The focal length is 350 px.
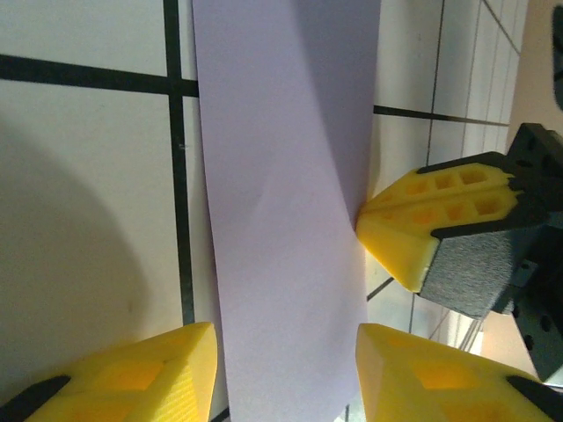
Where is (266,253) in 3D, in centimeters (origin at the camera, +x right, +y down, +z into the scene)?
(-0.4, 1.4, 11.8)

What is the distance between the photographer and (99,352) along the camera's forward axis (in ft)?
0.25

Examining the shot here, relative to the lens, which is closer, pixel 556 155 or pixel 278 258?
pixel 278 258

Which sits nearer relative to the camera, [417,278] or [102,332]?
[102,332]

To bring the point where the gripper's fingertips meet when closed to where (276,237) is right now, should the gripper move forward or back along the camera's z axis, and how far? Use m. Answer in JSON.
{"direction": "forward", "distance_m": 0.027}

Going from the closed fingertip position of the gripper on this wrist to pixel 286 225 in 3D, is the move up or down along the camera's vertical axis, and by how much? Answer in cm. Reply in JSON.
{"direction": "up", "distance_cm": 3.0}

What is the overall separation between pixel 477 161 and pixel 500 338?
2.143ft

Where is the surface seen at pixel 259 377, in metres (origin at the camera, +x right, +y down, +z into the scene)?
(-0.008, 0.060, 0.126)

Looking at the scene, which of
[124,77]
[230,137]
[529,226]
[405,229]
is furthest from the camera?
[405,229]

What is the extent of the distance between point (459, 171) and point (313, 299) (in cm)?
8.8

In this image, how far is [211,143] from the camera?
0.09m

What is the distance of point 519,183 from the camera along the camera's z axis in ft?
0.46

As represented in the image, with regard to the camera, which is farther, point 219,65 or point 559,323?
point 559,323

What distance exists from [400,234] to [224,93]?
0.305ft

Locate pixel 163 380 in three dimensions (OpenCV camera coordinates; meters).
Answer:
(-0.022, 0.031, 0.064)

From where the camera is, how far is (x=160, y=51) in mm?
78

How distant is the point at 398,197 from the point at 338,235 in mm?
34

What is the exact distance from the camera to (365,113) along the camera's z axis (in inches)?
6.22

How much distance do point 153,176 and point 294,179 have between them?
55 mm

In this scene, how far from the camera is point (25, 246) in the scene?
0.06 meters

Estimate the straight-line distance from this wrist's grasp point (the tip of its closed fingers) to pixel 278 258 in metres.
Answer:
0.04

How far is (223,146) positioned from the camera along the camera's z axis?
0.10m

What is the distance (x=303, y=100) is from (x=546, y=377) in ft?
0.48

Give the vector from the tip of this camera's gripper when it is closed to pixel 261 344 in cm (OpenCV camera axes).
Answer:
(-0.8, 1.3, 3.0)

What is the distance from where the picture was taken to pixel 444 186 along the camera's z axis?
0.16 m

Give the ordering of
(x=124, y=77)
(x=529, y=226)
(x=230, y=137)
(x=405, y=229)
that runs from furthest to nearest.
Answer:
(x=405, y=229) > (x=529, y=226) > (x=230, y=137) > (x=124, y=77)

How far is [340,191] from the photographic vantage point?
151 mm
